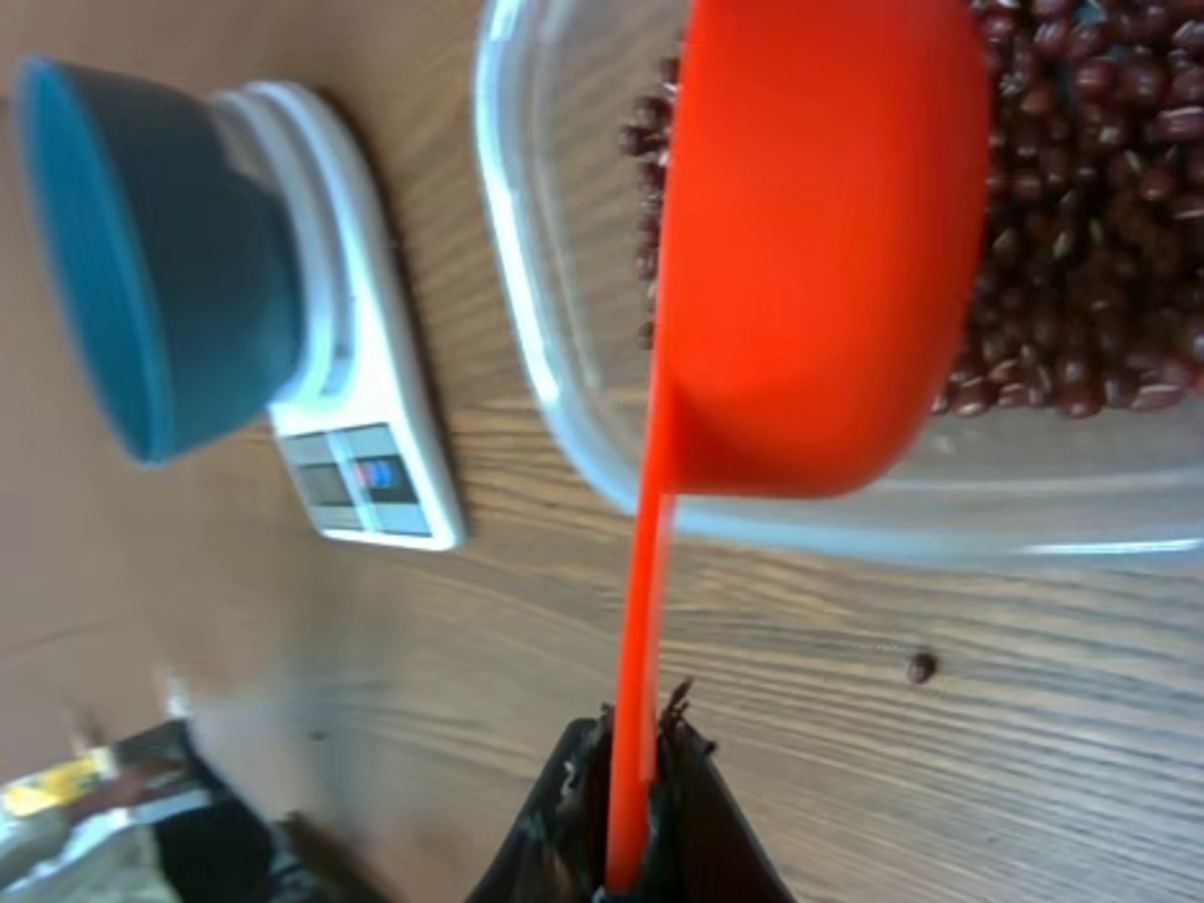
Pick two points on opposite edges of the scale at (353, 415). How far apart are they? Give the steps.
Physical size ~ 21.2 cm
Opposite edges: (266, 82), (385, 543)
Apparent size = sqrt((385 - 266)**2 + (543 - 82)**2) = 476 px
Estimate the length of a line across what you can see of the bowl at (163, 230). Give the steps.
Physical size ~ 13.9 cm
Opposite edges: (106, 74), (232, 430)
Apparent size = sqrt((232 - 106)**2 + (430 - 74)**2) = 378 px
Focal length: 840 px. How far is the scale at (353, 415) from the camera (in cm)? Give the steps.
Depth = focal length * physical size / apparent size = 840 * 21.2 / 476 = 37.4 cm
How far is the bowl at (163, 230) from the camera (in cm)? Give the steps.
Depth = focal length * physical size / apparent size = 840 * 13.9 / 378 = 30.9 cm
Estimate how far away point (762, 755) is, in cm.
27.0
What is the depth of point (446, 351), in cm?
35.2
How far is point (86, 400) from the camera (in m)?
1.010
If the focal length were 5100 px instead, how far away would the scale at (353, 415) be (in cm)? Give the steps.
Depth = focal length * physical size / apparent size = 5100 * 21.2 / 476 = 227.1 cm
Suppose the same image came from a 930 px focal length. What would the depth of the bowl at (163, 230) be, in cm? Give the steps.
Depth = focal length * physical size / apparent size = 930 * 13.9 / 378 = 34.2 cm
